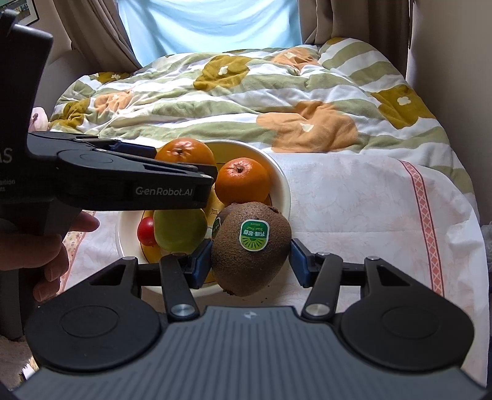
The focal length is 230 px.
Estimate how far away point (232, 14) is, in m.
1.084
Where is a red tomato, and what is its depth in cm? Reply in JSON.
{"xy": [146, 231], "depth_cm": 22.8}
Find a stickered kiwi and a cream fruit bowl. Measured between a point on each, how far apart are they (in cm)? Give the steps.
Stickered kiwi: at (251, 246), depth: about 11.7 cm
Cream fruit bowl: at (284, 191), depth: about 22.5 cm
Offset across the image: about 4.4 cm
Depth offset = 22.5 - 11.7 = 10.8 cm
Total distance = sqrt(offset across the image^2 + depth offset^2) = sqrt(4.4^2 + 10.8^2) = 11.7 cm
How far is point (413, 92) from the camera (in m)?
0.613
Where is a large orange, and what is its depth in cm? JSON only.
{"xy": [186, 152], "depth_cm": 19.6}
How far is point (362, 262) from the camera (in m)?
0.198
